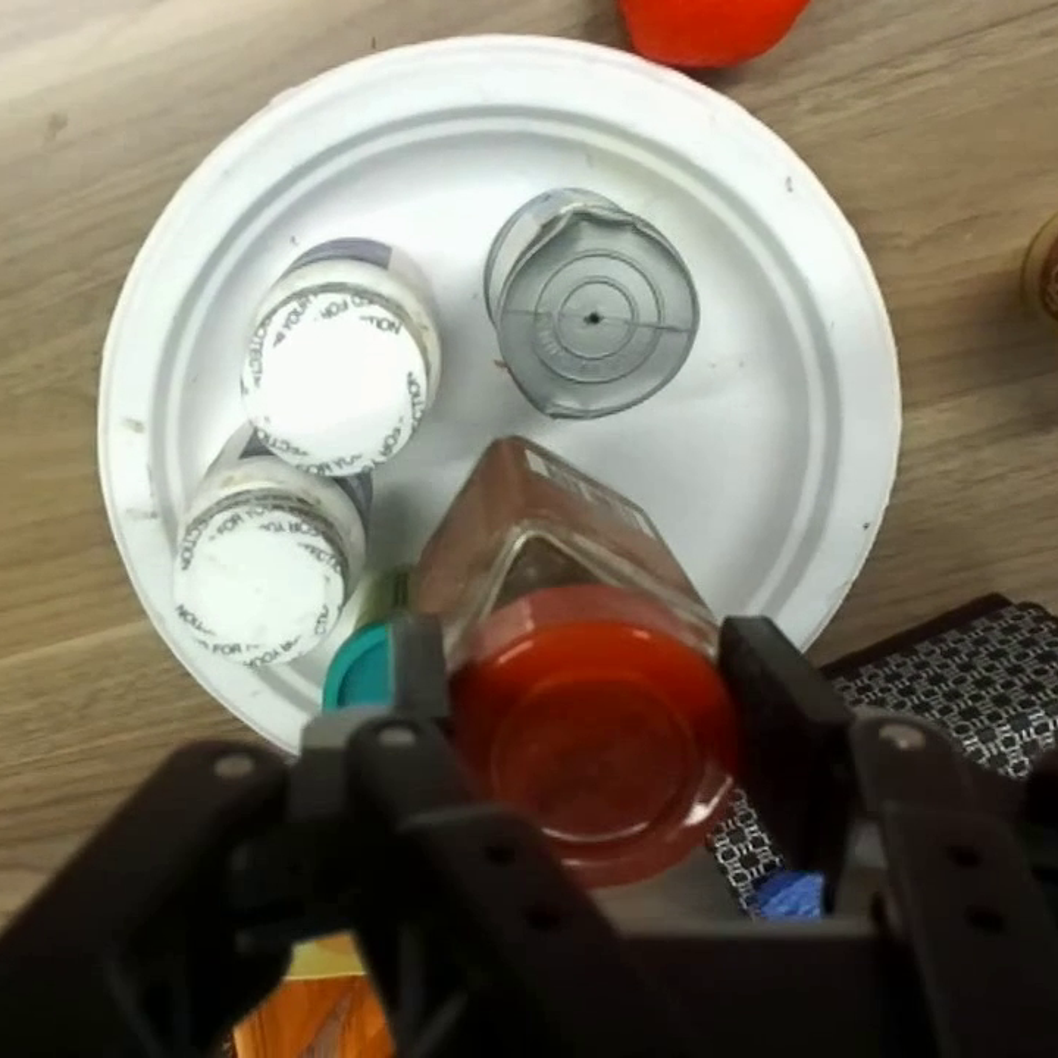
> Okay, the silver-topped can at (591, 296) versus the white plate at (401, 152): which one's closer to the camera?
the silver-topped can
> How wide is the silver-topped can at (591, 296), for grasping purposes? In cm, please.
4.3 cm
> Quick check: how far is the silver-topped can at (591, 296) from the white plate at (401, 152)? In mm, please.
74 mm
